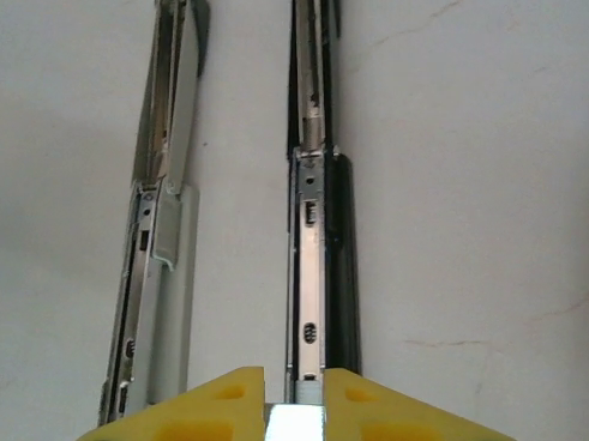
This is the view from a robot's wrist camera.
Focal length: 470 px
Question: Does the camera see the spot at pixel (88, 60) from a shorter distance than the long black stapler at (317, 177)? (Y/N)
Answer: N

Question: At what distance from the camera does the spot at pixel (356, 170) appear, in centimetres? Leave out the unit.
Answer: 24.8

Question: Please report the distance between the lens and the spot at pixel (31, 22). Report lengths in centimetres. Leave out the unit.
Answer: 36.8

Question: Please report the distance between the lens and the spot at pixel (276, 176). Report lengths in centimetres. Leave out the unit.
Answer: 26.2

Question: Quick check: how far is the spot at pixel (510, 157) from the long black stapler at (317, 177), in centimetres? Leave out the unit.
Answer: 9.3

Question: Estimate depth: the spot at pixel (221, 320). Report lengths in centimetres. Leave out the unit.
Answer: 24.9

